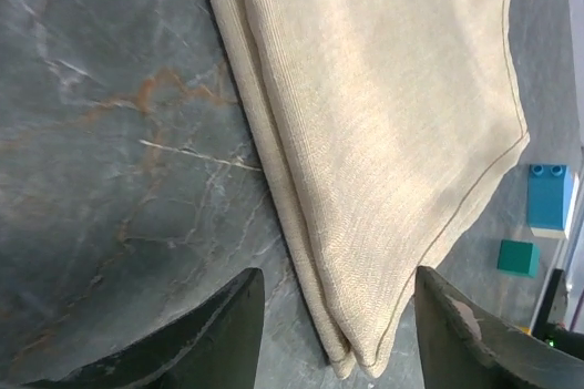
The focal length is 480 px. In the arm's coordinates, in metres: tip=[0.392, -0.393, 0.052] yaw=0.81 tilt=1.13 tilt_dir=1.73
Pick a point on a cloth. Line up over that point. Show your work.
Cloth: at (364, 30)
Spot straight below the gripper: (254, 262)
Offset right in the image ≈ 0.063 m
Offset up in the image ≈ 0.095 m
Image right, in the arm's axes = (cos(yaw), sin(yaw)) = (cos(0.81), sin(0.81)) = (0.689, 0.724)
Image up, in the arm's axes = (-sin(yaw), cos(yaw)) = (-0.724, 0.689)
Move = offset right × image right + offset up × image up = 0.063 × (0.689, 0.724) + 0.095 × (-0.724, 0.689) = (-0.025, 0.111) m
Goal = tip + move = (0.392, -0.393) + (-0.025, 0.111) = (0.367, -0.282) m
Distance to move = √((-0.025)² + 0.111²) = 0.114 m
Lined up before moving (within 0.02 m)? 0.114 ≥ 0.02, so no
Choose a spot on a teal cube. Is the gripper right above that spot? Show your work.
Teal cube: at (520, 253)
Spot straight below the gripper: (254, 262)
Offset right in the image ≈ 0.272 m
Offset up in the image ≈ -0.031 m
Image right, in the arm's axes = (cos(yaw), sin(yaw)) = (cos(0.81), sin(0.81)) = (0.689, 0.724)
Image up, in the arm's axes = (-sin(yaw), cos(yaw)) = (-0.724, 0.689)
Move = offset right × image right + offset up × image up = 0.272 × (0.689, 0.724) + (-0.031) × (-0.724, 0.689) = (0.210, 0.176) m
Goal = tip + move = (0.392, -0.393) + (0.210, 0.176) = (0.602, -0.217) m
Distance to move = √(0.210² + 0.176²) = 0.274 m
Lined up (within 0.02 m)? 0.274 ≥ 0.02, so no
